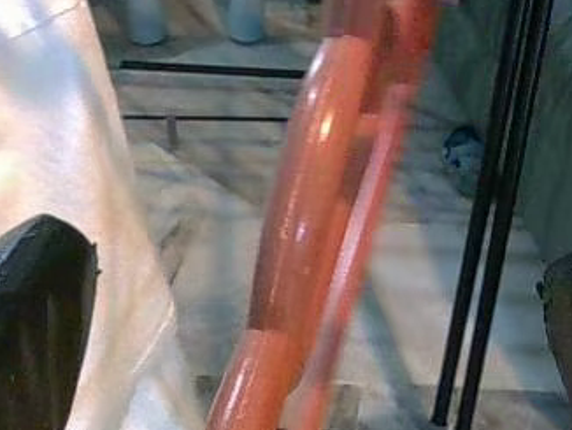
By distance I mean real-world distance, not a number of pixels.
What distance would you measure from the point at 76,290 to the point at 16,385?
20mm

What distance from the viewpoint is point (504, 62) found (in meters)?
0.70

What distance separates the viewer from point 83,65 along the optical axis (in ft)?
0.88

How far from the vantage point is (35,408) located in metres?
0.08

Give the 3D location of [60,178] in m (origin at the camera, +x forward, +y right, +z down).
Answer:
(0.268, -0.085, -0.014)

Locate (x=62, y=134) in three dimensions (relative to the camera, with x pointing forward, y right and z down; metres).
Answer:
(0.265, -0.084, -0.030)

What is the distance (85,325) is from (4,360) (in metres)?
0.03

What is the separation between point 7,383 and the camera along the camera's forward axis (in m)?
0.07

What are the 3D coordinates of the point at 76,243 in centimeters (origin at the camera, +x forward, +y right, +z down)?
(9.5, -2.8, 0.4)

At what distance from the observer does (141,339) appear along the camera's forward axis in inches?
13.12

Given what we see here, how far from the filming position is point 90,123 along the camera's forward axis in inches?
10.76

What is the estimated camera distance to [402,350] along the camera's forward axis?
995 mm

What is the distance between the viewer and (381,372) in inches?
38.12

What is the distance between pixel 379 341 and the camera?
39.50 inches
